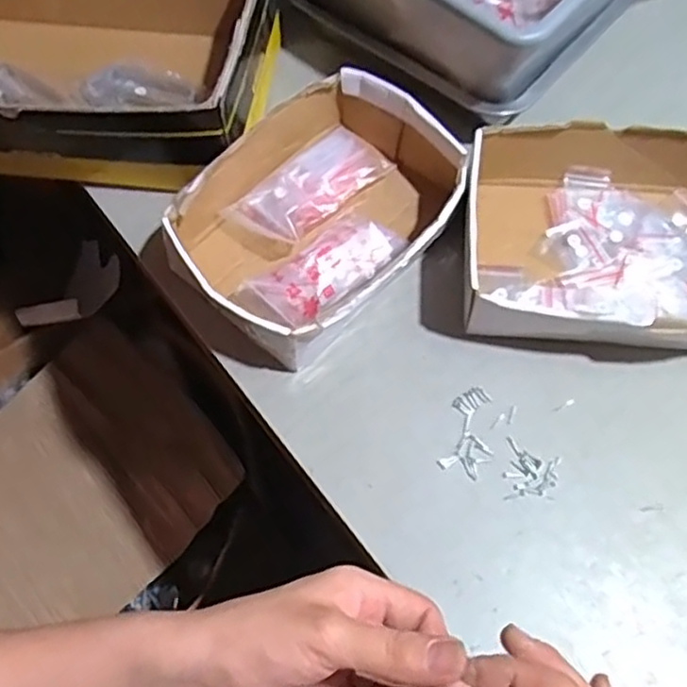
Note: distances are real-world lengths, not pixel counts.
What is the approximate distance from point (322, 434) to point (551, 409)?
6.96 inches

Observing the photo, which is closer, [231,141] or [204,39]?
[231,141]

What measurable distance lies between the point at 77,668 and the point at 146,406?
0.687 meters

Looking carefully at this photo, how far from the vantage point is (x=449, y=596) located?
0.477 m

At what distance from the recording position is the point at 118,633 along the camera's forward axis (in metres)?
0.337

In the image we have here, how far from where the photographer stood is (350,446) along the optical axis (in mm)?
525

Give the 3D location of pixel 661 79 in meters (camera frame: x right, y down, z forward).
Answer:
(0.310, -0.258, 0.675)

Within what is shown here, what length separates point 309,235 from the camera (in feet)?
1.969

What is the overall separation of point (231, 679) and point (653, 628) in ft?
0.962

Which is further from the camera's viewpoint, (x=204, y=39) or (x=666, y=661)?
(x=204, y=39)

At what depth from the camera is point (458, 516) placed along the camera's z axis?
0.499 metres

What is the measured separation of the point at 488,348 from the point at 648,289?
0.459 feet

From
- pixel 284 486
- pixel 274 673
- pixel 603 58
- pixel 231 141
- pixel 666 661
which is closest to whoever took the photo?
pixel 274 673

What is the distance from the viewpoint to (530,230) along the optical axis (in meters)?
0.595

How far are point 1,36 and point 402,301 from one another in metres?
0.529

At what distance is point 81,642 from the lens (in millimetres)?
340

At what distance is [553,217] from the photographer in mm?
597

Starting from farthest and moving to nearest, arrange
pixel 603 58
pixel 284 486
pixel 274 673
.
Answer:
pixel 284 486 → pixel 603 58 → pixel 274 673

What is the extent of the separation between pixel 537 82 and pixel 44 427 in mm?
814

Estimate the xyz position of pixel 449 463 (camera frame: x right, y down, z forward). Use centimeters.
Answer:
(7.9, 9.0, 51.4)

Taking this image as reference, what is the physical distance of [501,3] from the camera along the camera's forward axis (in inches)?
22.84

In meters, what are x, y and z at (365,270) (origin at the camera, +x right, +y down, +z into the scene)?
(0.018, -0.059, 0.558)

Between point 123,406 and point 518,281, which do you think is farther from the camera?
point 123,406
